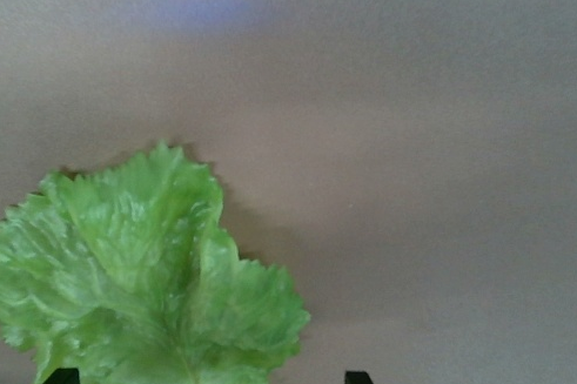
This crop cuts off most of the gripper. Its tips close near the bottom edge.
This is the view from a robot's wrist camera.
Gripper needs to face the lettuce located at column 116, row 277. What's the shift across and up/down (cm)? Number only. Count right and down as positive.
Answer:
(-3.5, -3.8)
